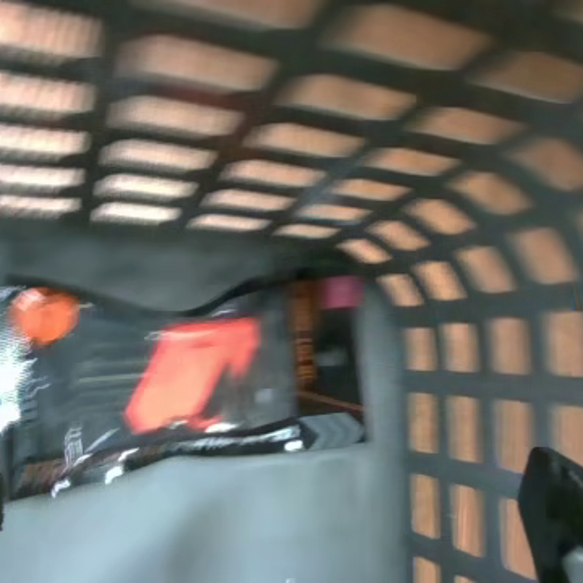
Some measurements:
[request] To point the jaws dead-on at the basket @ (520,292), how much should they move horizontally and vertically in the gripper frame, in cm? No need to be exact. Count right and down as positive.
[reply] [11, 2]
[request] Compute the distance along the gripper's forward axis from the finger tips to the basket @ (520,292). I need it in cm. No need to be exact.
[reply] 12
